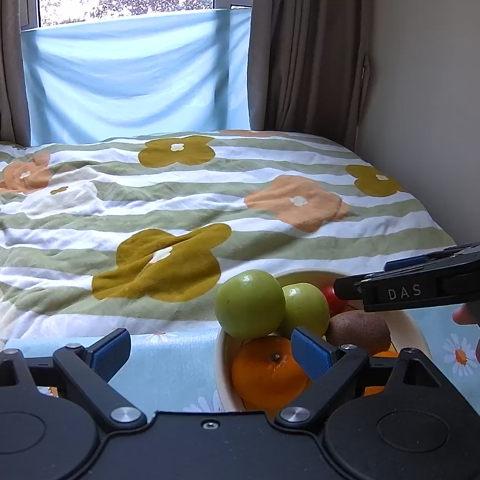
1. Is the green apple seen at (250,303) more than 10 cm in width?
No
2. Need depth of the red tomato seen at (338,306) from the camera.
25 cm
3. So how far is the green apple seen at (250,303) from the red tomato seen at (338,306)?
11 cm
